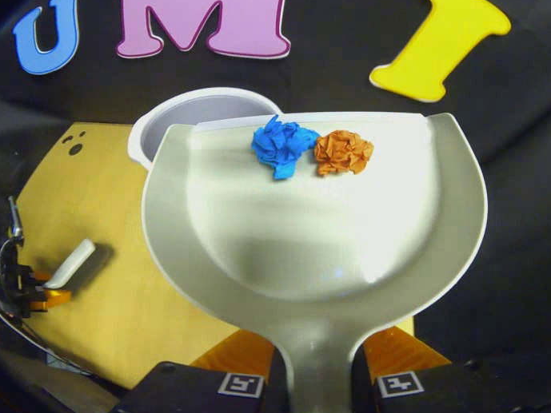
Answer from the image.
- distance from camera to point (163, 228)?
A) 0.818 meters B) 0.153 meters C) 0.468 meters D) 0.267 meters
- B)
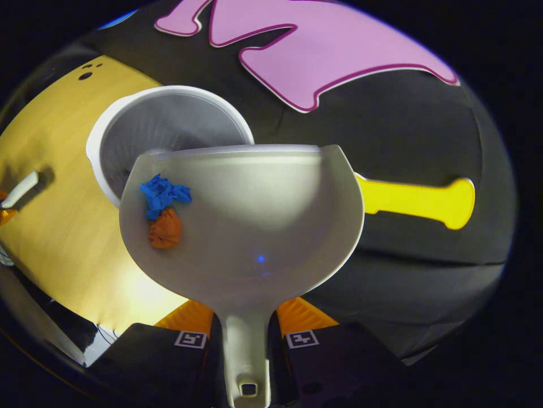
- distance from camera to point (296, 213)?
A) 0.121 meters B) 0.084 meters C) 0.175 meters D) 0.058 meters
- C)
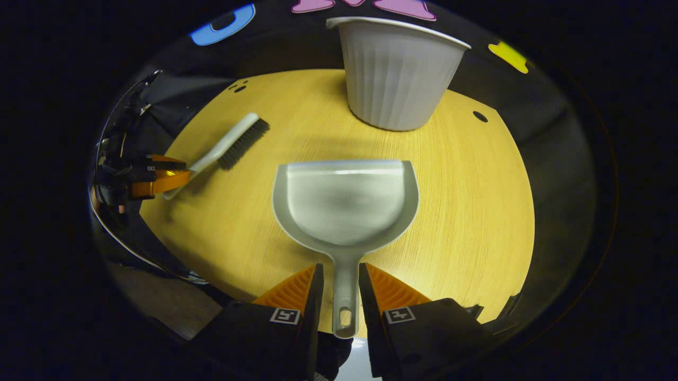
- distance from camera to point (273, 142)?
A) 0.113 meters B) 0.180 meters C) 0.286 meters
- C)
